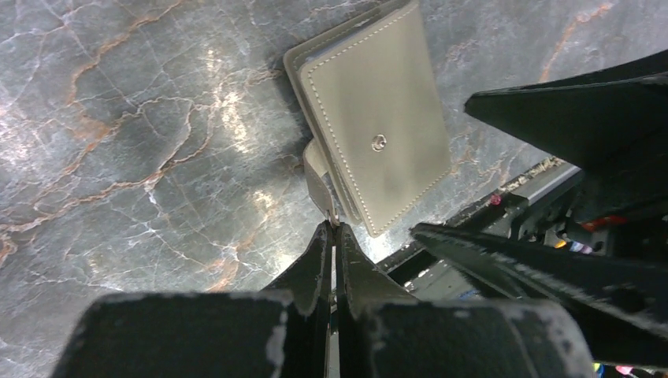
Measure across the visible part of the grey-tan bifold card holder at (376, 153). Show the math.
Real size: about 11.0 cm
Edge pixels: (347, 21), (391, 224)
Size in pixels = sqrt((391 - 347)^2 + (224 - 21)^2) = 208 px
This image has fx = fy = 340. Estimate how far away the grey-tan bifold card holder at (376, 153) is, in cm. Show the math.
Depth = focal length * real size / size in pixels = 340 * 11.0 / 208 = 18.0 cm
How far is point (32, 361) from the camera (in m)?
0.138
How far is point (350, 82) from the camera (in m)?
0.151
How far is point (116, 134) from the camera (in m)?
0.127
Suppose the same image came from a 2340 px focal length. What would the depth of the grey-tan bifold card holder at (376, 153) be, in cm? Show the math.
Depth = focal length * real size / size in pixels = 2340 * 11.0 / 208 = 123.8 cm
